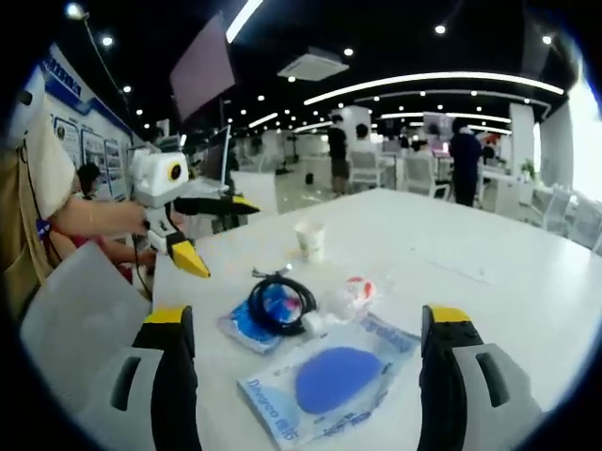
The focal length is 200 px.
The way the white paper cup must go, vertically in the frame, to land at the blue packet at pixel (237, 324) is down.
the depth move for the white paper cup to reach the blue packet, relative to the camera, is closer
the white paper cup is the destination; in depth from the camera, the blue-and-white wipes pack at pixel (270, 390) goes farther
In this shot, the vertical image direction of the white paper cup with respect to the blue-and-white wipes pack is up.
